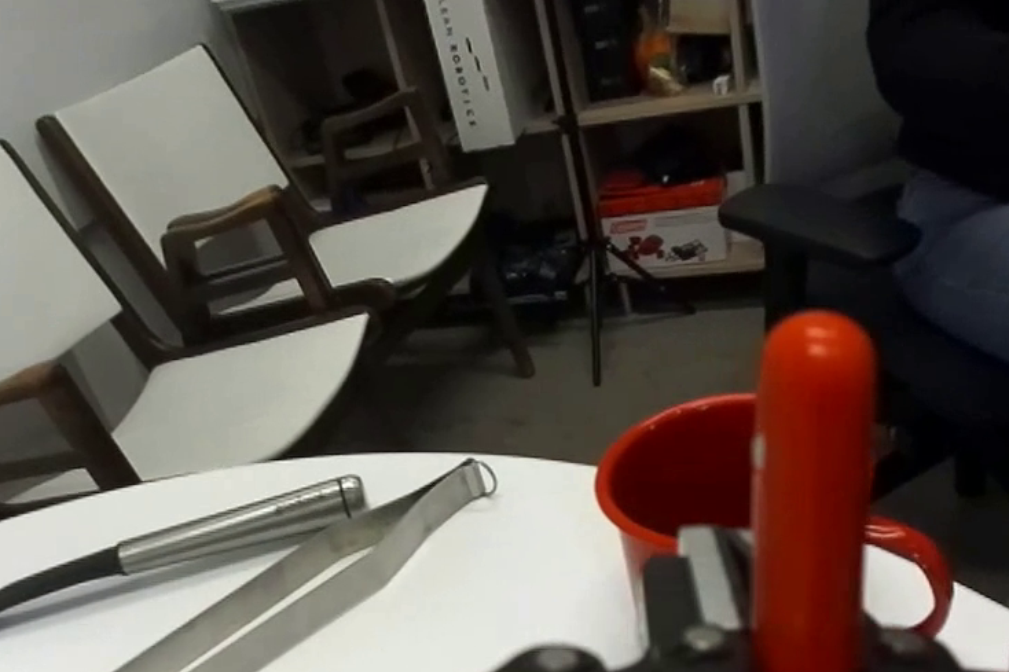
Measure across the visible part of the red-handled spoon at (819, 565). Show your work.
Physical span ≈ 1.2 cm
Edges: (753, 563), (862, 567)
Span in pixels = √((862 − 753)² + (567 − 563)²) = 109 px
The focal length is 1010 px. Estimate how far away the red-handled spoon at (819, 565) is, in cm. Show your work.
Distance = focal length × physical span ÷ span in pixels = 1010 × 1.2 ÷ 109 = 11.1 cm
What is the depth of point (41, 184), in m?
1.695
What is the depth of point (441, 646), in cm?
42.1
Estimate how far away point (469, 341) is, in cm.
262.2
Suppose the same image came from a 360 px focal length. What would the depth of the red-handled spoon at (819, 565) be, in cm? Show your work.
Distance = focal length × physical span ÷ span in pixels = 360 × 1.2 ÷ 109 = 4.0 cm
